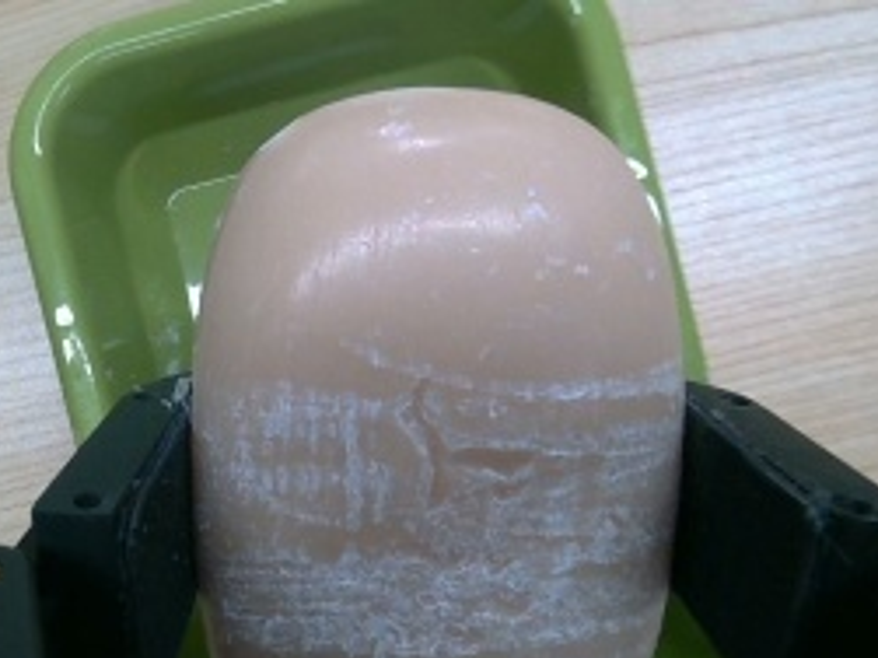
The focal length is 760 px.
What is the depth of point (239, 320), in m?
0.072
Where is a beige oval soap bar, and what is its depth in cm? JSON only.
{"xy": [439, 376], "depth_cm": 6.8}
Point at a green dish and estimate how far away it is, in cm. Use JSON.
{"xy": [148, 113], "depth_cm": 12.5}
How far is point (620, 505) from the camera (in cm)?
7.5
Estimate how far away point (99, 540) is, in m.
0.068
